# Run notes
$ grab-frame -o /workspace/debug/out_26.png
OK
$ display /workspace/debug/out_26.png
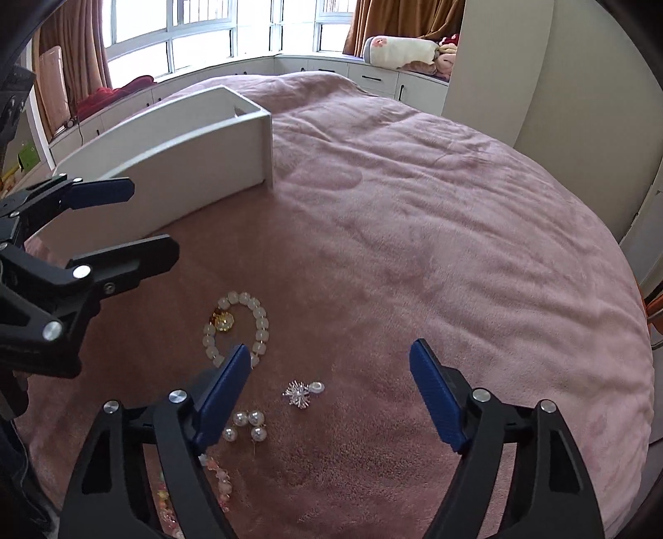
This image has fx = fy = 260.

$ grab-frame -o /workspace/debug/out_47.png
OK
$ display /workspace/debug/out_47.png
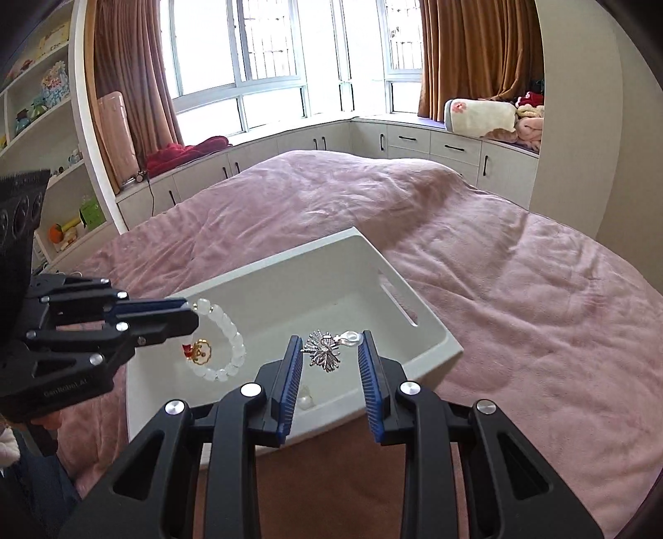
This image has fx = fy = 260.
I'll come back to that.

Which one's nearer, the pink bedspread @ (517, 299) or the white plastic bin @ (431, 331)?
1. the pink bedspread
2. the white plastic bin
2

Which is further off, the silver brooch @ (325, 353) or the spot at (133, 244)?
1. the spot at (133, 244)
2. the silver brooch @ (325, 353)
1

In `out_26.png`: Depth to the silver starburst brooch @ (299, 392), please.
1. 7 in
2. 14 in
1

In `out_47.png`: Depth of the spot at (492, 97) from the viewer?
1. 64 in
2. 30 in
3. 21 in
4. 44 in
4

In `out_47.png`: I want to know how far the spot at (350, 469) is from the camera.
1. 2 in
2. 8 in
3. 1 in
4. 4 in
2

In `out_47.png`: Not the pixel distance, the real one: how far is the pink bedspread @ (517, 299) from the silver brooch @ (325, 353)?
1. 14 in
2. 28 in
1

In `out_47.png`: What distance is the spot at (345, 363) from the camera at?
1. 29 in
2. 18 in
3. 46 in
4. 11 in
4

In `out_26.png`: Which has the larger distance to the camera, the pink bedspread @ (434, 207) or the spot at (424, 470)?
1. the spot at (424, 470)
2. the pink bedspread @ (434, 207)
2

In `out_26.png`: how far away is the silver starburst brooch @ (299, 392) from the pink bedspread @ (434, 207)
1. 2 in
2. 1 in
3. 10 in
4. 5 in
3

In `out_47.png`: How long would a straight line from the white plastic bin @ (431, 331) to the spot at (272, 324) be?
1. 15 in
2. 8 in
2

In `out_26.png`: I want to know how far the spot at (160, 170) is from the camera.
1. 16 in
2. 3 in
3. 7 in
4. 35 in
3

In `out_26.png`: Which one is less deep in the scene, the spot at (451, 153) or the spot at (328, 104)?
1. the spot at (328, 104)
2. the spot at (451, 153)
2

